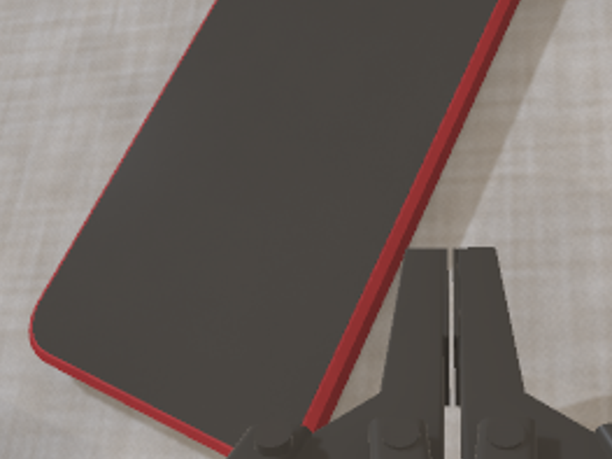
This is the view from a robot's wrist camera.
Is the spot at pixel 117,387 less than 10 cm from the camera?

No.

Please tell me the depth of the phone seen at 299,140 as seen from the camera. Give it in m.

Roughly 0.185 m.

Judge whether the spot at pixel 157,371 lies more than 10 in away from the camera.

No.

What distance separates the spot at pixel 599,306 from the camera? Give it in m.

Roughly 0.159 m.

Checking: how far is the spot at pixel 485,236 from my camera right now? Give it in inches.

Roughly 6.8 in.

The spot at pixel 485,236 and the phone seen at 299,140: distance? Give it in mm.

Roughly 43 mm.

